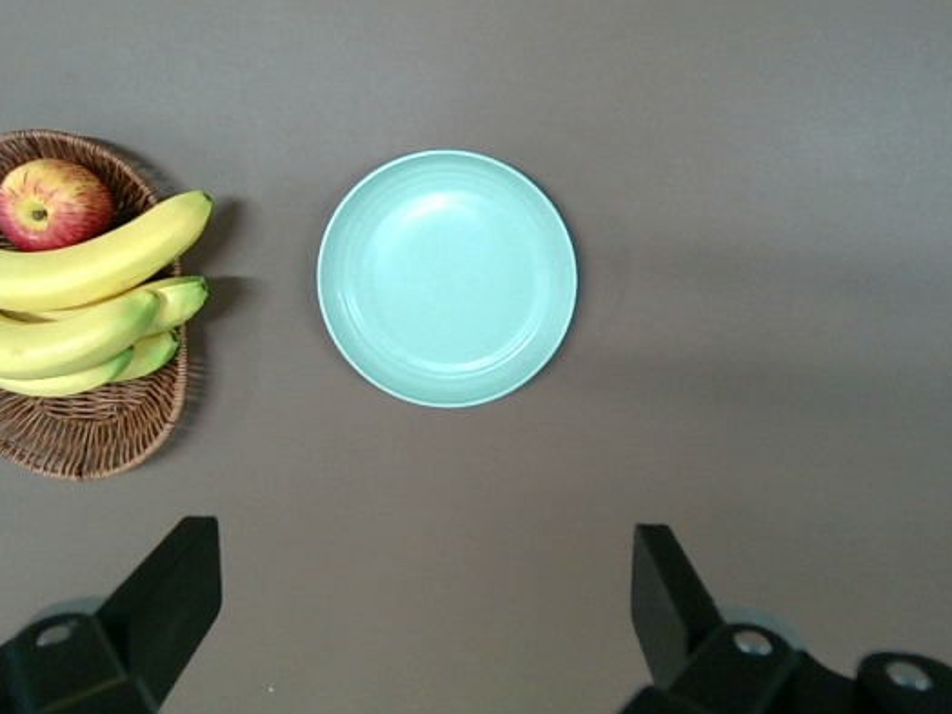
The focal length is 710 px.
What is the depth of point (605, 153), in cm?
53.9
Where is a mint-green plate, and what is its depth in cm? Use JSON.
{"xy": [447, 275], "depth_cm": 55.8}
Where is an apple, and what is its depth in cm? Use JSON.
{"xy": [51, 202], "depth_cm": 49.4}
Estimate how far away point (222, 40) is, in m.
0.54
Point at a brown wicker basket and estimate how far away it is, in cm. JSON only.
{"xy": [99, 433], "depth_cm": 58.9}
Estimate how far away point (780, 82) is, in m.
0.52
